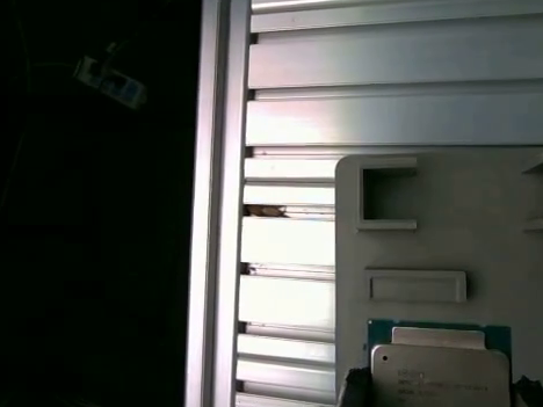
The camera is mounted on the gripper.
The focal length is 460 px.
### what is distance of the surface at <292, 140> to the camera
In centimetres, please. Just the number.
28.7

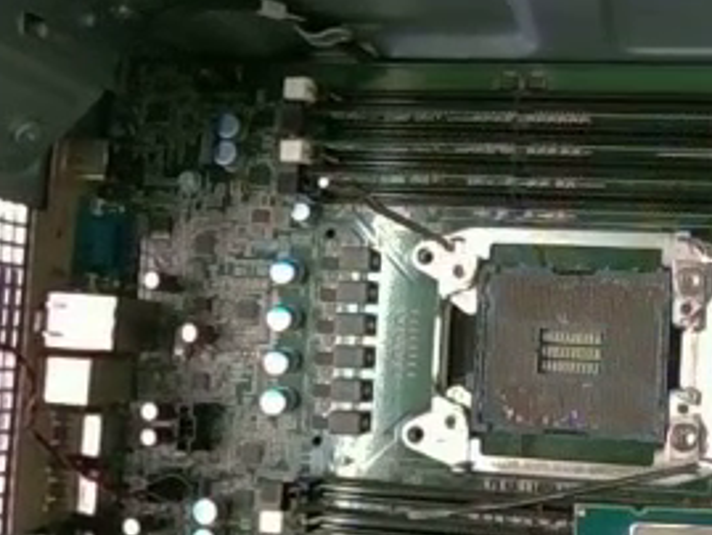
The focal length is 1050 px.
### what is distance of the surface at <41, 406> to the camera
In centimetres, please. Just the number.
32.7

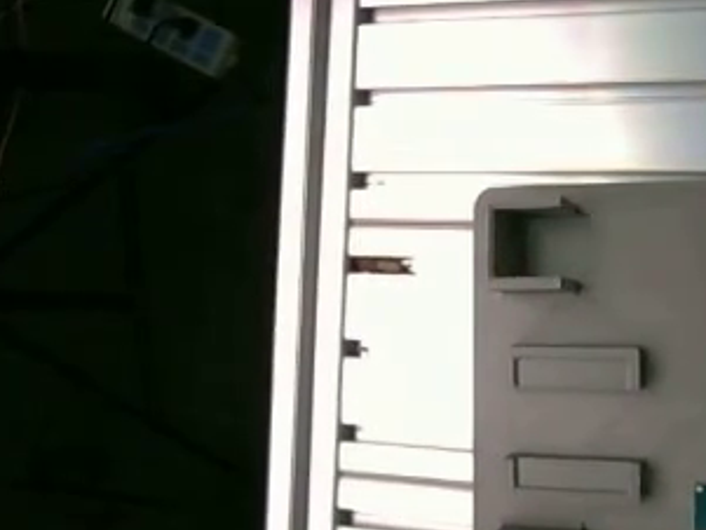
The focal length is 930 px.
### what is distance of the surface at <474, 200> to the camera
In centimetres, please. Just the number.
39.9

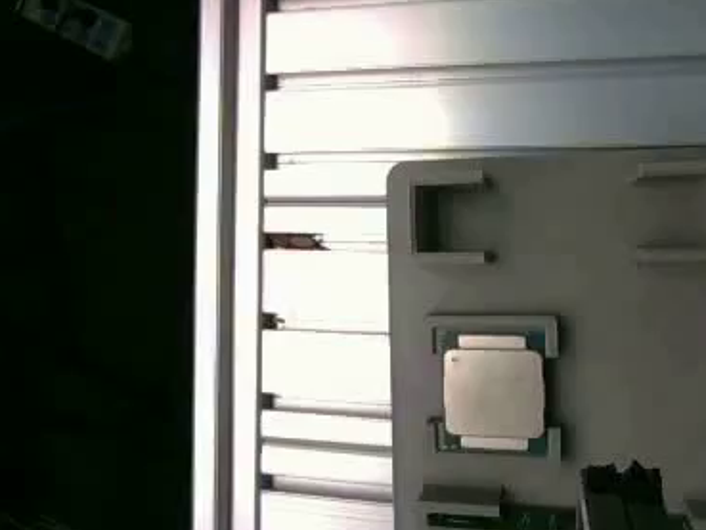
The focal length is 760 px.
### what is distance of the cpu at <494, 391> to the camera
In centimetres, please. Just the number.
32.5

